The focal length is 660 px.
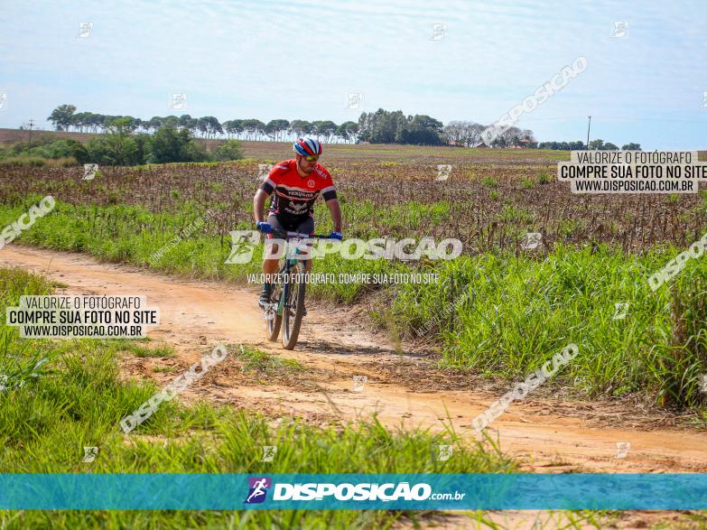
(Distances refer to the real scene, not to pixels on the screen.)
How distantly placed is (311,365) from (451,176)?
28.6 m

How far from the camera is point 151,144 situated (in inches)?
2432

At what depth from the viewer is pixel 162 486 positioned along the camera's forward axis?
360 centimetres

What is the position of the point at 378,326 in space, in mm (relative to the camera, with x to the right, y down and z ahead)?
(376, 912, 9836)

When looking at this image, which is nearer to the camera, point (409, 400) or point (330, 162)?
point (409, 400)

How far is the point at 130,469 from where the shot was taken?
3976mm

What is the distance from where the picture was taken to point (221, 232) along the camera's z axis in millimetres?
15854

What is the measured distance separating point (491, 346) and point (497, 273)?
77.3 inches

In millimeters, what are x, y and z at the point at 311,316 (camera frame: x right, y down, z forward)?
(-689, 855, 11001)

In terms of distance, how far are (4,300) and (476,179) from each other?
25.2 metres

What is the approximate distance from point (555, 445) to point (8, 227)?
18229 mm

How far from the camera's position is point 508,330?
7.46m

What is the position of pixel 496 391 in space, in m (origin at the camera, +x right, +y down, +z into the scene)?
(1.47, 1.30, 6.80)

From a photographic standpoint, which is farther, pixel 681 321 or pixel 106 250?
pixel 106 250

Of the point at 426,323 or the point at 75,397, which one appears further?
the point at 426,323

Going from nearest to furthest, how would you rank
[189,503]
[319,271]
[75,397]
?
[189,503], [75,397], [319,271]

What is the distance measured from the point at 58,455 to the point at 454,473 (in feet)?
8.43

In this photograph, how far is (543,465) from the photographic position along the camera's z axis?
4.51m

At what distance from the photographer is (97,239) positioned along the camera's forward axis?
16974 mm

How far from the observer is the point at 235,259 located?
13986 millimetres

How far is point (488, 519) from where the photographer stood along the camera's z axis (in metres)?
3.57

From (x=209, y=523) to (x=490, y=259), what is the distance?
7.00 meters

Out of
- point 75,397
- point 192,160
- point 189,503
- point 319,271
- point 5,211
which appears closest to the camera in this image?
point 189,503
